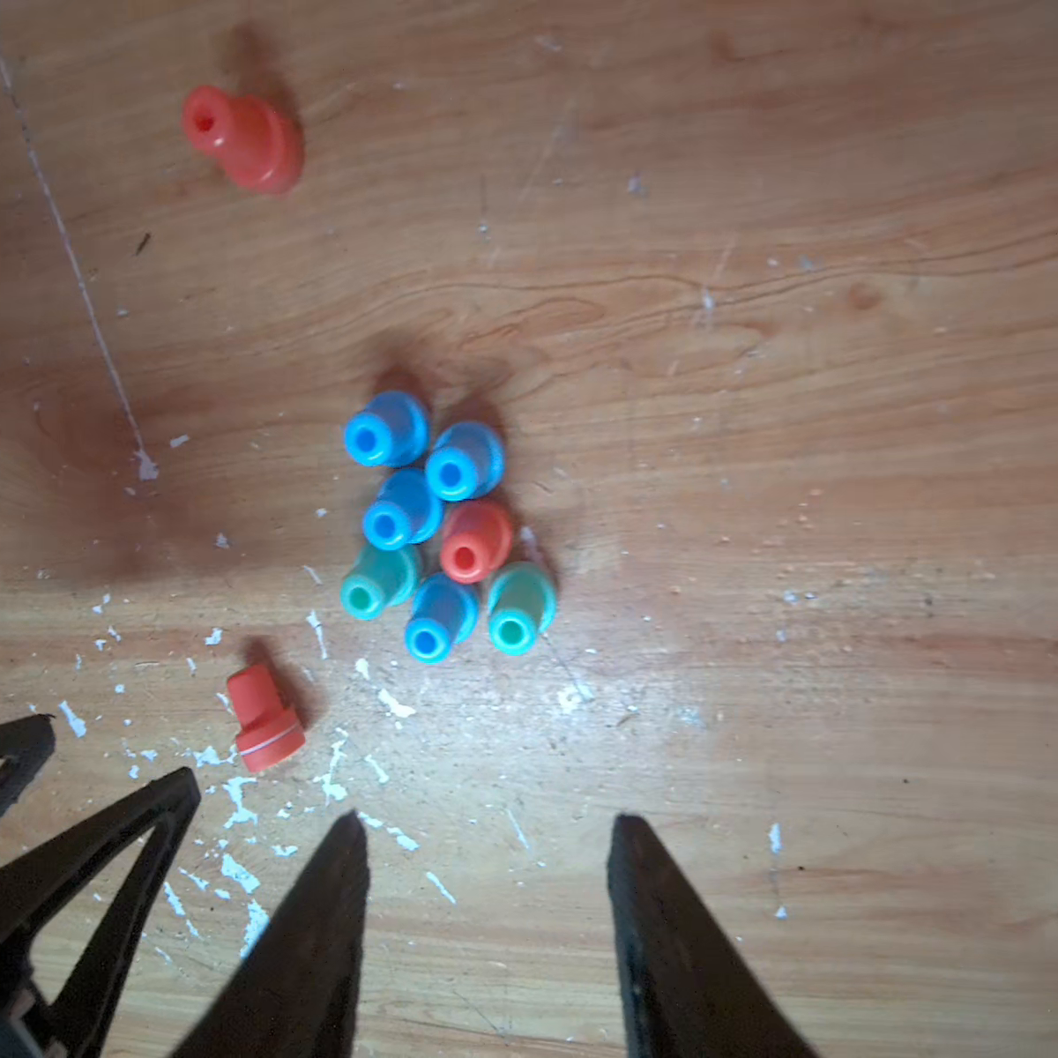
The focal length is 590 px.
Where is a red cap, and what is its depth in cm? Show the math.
Pixel: (271, 736)
Edge pixels: (237, 673), (281, 761)
Span in pixels = sqrt((281 - 237)**2 + (761 - 673)**2) = 98 px
True span ~ 4.2 cm
Depth = focal length * true span / span in pixels = 590 * 4.2 / 98 = 25.3 cm
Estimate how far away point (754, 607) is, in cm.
21.7
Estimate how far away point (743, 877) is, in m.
0.24
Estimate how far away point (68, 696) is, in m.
0.30
